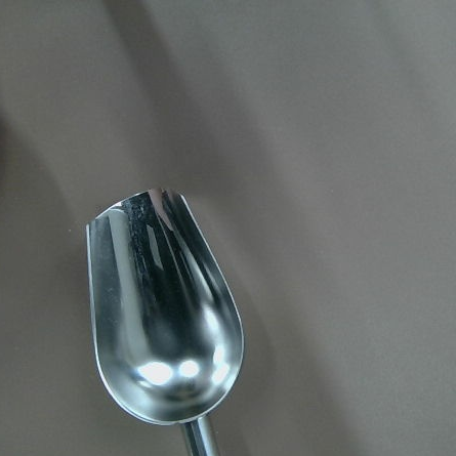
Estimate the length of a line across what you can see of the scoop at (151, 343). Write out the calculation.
True size ≈ 9.6 cm
Edge pixels: (95, 349), (243, 335)
Size in the image = sqrt((243 - 95)^2 + (349 - 335)^2) = 149 px
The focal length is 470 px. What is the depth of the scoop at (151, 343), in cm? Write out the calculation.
Distance from the camera = focal length * true size / size in the image = 470 * 9.6 / 149 = 30.3 cm
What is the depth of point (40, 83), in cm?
32.2
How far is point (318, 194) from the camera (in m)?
0.305
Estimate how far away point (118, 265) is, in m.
0.305
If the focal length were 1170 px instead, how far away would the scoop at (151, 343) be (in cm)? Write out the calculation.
Distance from the camera = focal length * true size / size in the image = 1170 * 9.6 / 149 = 75.4 cm
